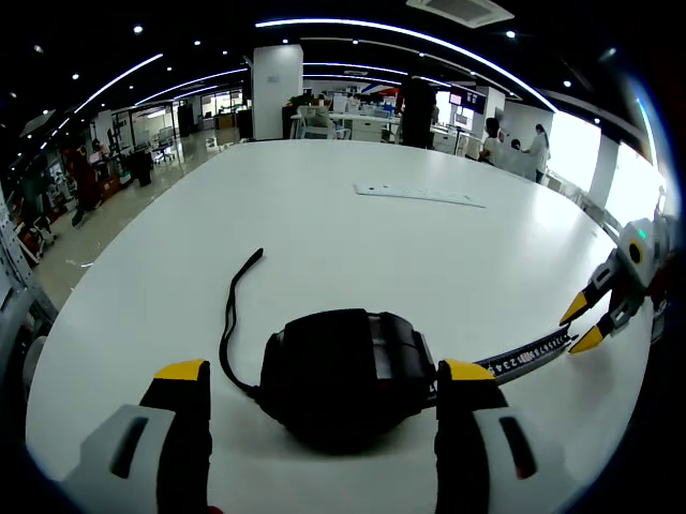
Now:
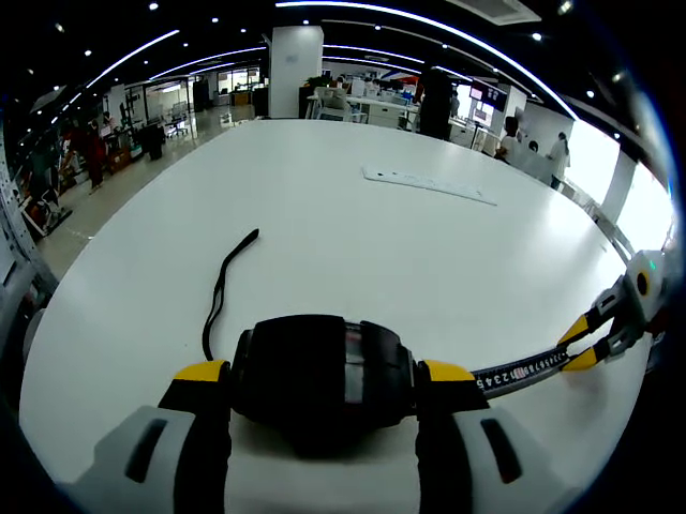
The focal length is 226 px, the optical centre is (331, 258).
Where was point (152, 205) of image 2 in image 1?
[151, 229]
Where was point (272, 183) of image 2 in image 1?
[269, 204]
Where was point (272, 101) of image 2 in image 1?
[256, 122]
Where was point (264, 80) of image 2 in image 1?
[247, 102]
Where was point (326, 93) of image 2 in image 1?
[309, 112]
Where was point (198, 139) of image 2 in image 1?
[185, 164]
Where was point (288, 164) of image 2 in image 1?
[282, 184]
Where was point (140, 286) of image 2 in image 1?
[148, 309]
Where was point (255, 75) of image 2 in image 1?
[238, 97]
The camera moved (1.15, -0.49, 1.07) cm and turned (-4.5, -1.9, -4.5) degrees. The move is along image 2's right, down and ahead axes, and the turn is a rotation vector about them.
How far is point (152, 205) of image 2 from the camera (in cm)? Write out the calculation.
In image 1: (151, 229)
Lens distortion: too large to triangulate
Depth by eye ≈ 27.5 cm
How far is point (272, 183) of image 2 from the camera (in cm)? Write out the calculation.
In image 1: (269, 204)
Lens distortion: small
Without the rotation = (269, 204) rotated by (4.5, 1.9, 4.5) degrees = (281, 181)
Disparity in x = 281 − 272 = 9 px, too small to triangulate
Depth by eye ≈ 32.5 cm
